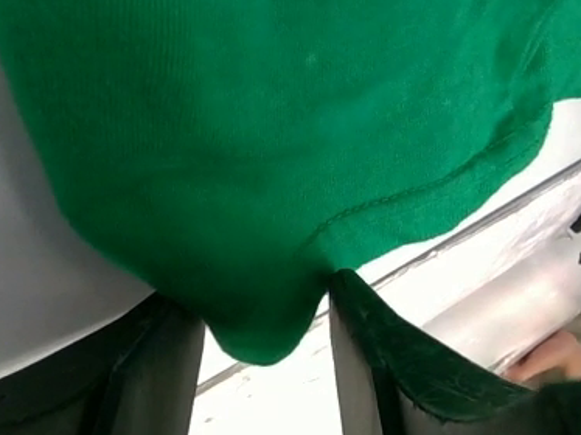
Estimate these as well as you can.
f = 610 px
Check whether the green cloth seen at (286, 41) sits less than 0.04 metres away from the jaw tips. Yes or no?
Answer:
no
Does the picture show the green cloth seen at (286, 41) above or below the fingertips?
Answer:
above
